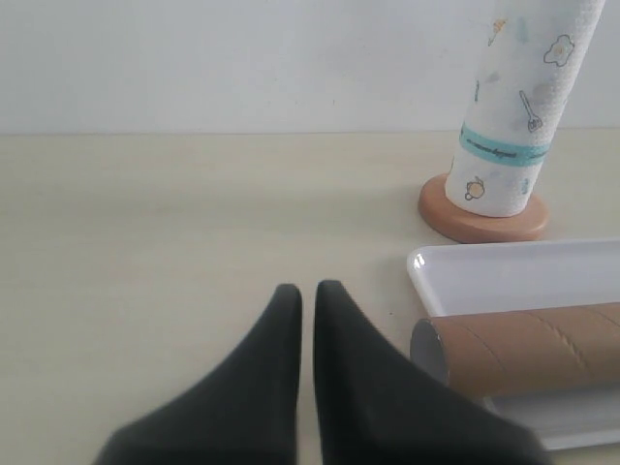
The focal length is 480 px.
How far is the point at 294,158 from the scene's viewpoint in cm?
61.7

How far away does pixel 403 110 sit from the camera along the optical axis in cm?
68.7

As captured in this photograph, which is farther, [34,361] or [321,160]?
[321,160]

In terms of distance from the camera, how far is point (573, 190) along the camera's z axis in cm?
56.9

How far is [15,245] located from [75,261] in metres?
0.06

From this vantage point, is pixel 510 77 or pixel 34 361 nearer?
pixel 34 361

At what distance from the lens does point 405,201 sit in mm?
535

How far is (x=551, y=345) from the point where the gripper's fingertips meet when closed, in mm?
237

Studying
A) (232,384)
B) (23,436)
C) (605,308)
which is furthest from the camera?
(605,308)

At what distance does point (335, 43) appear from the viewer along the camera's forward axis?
619 mm

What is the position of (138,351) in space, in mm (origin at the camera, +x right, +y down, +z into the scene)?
(-120, 99, 340)

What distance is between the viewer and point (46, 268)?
0.41 meters

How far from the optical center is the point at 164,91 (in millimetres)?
624

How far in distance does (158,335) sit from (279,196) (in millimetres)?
225

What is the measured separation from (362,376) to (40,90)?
657 millimetres

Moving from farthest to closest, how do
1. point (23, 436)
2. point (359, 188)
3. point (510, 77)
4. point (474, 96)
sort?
point (359, 188)
point (474, 96)
point (510, 77)
point (23, 436)

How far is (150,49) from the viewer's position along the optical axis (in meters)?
0.59

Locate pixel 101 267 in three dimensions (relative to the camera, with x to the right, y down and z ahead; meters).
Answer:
(-0.179, 0.049, 0.416)

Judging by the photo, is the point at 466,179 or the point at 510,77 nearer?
the point at 510,77

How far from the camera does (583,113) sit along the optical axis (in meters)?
0.72

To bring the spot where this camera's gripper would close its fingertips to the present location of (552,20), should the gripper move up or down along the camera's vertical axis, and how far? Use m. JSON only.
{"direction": "up", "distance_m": 0.174}

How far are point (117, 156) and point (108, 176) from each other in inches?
2.18

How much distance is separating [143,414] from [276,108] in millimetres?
452

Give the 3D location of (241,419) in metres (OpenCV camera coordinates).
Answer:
(-0.008, 0.026, 0.059)

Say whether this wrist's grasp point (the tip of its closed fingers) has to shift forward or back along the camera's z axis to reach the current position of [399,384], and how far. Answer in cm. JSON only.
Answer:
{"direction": "back", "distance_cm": 4.9}

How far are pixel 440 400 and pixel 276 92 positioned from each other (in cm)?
61.2

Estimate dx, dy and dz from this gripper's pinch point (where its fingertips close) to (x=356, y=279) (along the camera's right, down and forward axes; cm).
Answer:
(4.1, 2.8, 29.7)
